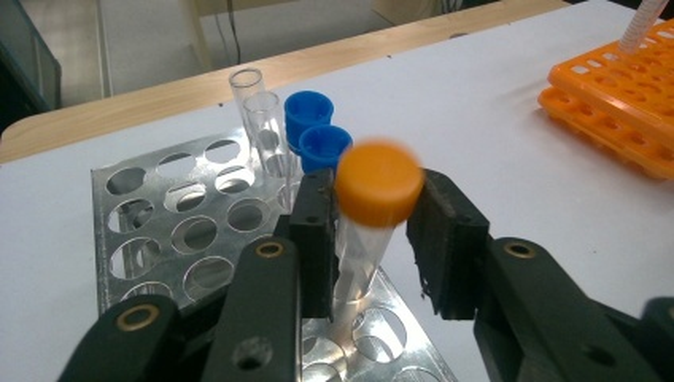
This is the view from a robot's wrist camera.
What's the range from the camera to point [271, 42], in m? Digits only.
1.908
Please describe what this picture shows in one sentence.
A black gripper is positioned around an orange-capped tube at a metal rack on a white table, with other tubes and orange racks nearby.
How far off is the metal rack at [170, 231] from whoever took this picture, in m? Digits only.
0.144
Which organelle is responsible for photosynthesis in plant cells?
The chloroplast
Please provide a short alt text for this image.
A robotic gripper handles a capped tube at a metal test tube rack.
For this image, determine the depth of point [377, 64]. [m] Digits only.
0.389
Is point [579, 101] less than 0.2m from the camera? Reply YES or NO.
NO.
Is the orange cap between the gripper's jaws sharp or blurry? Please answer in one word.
Blurry
